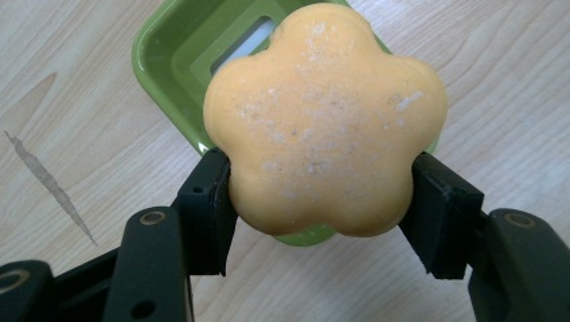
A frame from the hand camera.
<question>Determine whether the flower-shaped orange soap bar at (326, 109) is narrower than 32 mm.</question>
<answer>Nope.</answer>
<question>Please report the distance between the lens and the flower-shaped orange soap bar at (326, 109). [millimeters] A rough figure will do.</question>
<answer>69</answer>
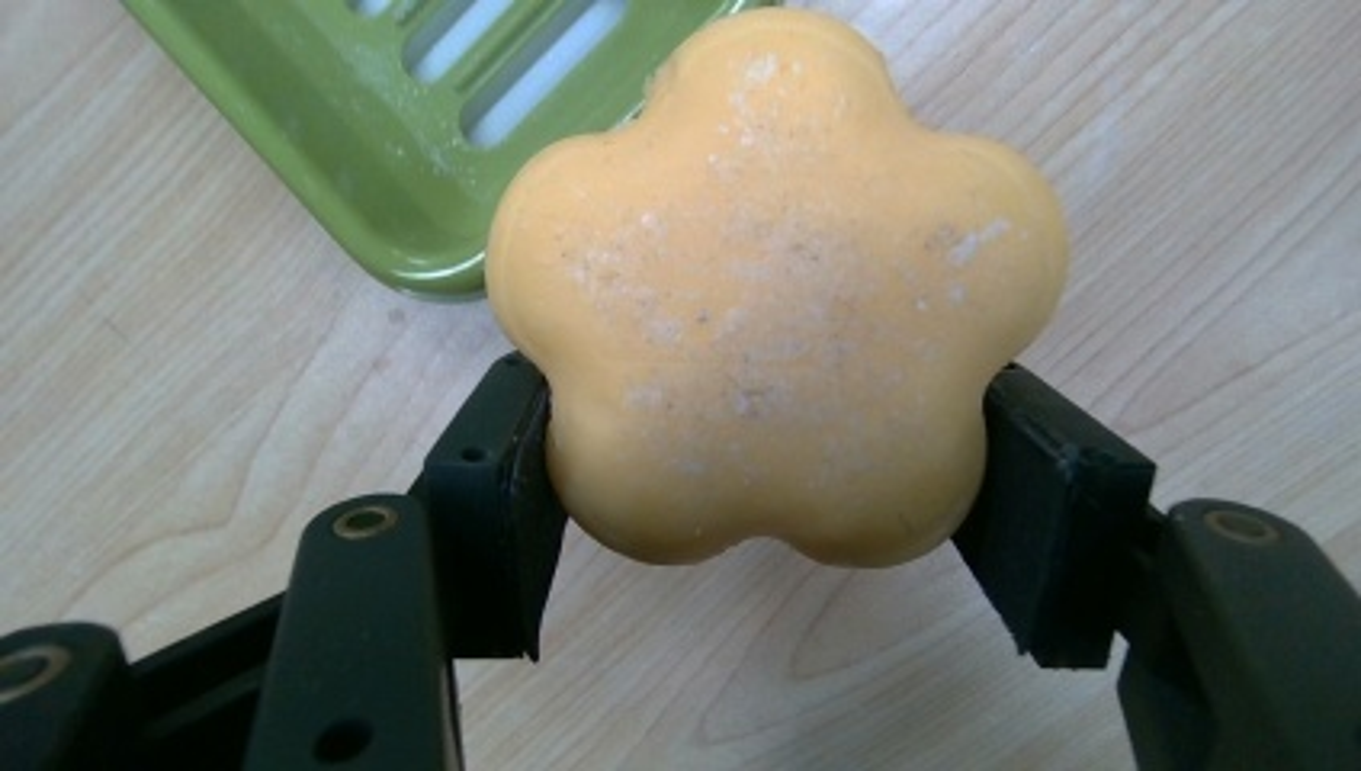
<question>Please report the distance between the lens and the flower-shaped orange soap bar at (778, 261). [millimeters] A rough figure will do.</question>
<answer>69</answer>
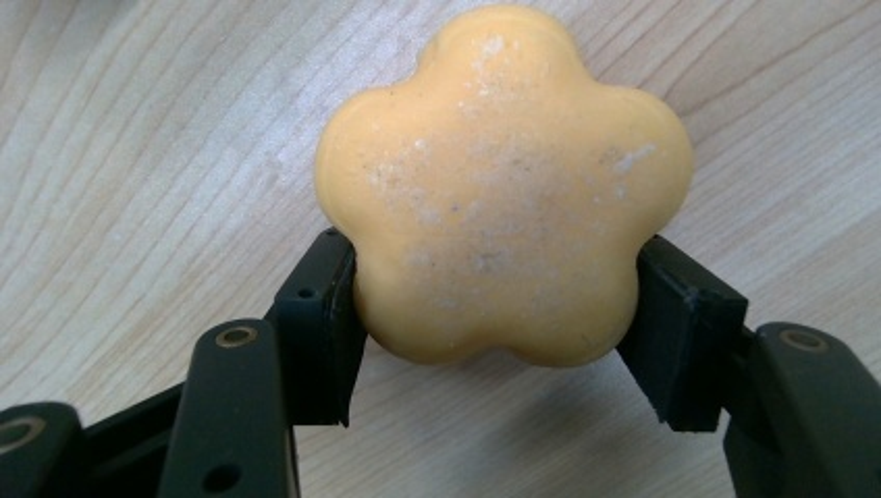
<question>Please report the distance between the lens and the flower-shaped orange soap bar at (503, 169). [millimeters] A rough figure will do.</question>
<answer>68</answer>
